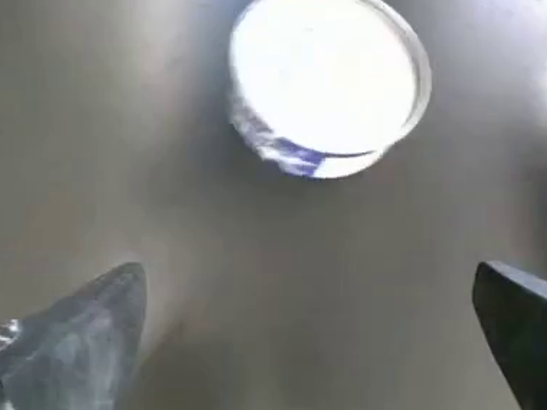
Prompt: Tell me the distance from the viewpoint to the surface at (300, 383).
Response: 19.0cm

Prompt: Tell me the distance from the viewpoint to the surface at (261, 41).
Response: 19.5cm

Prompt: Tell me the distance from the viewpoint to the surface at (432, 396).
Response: 19.7cm

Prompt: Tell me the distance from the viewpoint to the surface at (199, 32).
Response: 23.5cm

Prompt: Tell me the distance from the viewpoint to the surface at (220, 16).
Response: 24.0cm

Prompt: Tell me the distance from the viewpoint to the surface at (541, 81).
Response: 26.4cm

